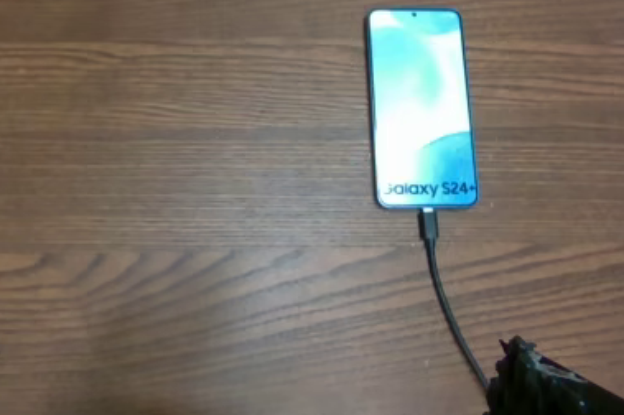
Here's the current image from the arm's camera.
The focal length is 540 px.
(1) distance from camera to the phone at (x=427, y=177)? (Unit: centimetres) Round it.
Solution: around 39 cm
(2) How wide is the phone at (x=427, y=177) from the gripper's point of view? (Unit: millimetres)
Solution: around 75 mm
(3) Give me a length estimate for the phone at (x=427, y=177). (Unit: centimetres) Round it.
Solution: around 16 cm
